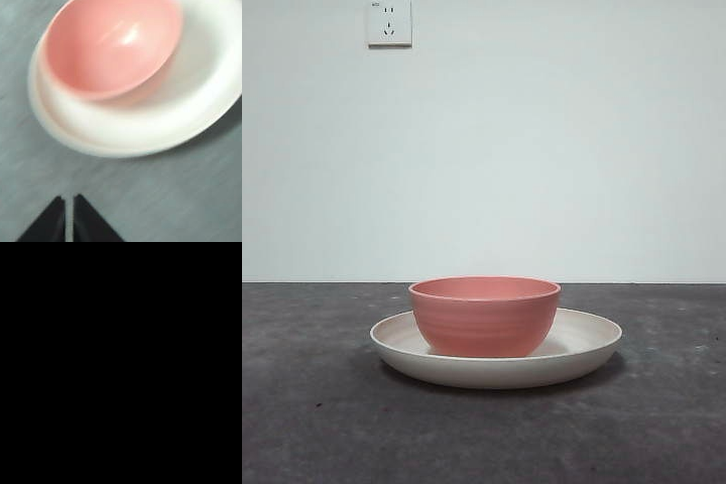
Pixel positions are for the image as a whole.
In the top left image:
The distance separating the bowl @ <113, 36> and point <25, 37> is roughly 11.1 cm.
The direct distance between point <233, 80> and point <30, 99> works out to 19.1 cm.
Straight-line distance, point <124, 70> to point <236, 217>: 16.2 cm.
Measured from the camera, the closer of the bowl @ <113, 36> and point <236, 217> is point <236, 217>.
The distance from the camera to point <198, 191> is 32.1 cm.
The scene depth at point <30, 99> is 40.6 cm.
Compared with point <233, 80>, point <41, 32> is farther from the lens by 9.3 cm.
